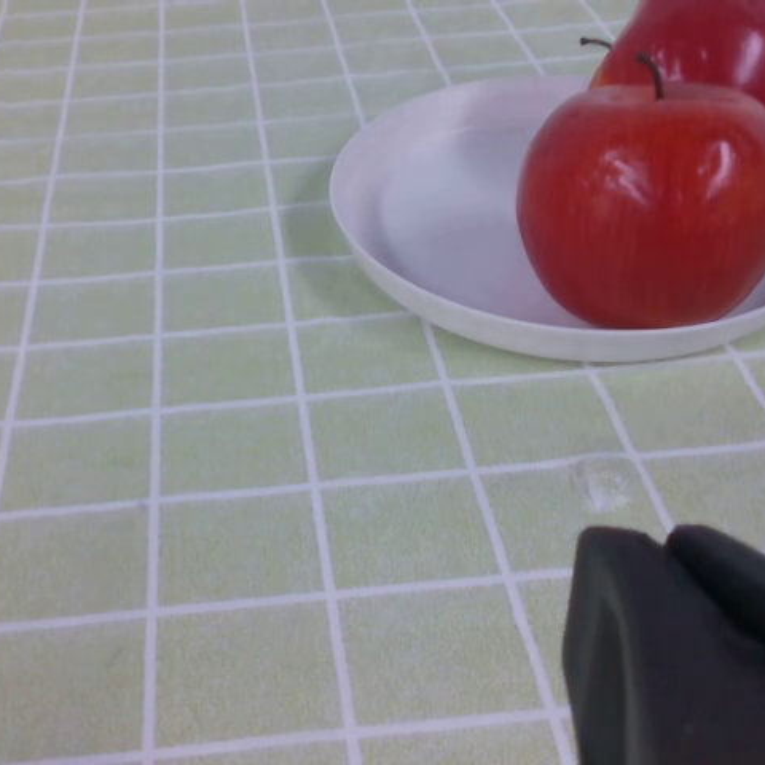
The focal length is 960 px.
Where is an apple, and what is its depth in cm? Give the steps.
Pixel: (655, 192)
Edges: (604, 326), (699, 85)
Apparent size = sqrt((699 - 604)^2 + (326 - 85)^2) = 259 px
True size ≈ 8.1 cm
Distance from the camera = focal length * true size / apparent size = 960 * 8.1 / 259 = 30.0 cm
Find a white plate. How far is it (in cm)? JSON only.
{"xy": [424, 179], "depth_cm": 41.2}
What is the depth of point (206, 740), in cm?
23.1
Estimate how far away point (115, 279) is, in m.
0.375
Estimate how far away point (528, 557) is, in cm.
26.5
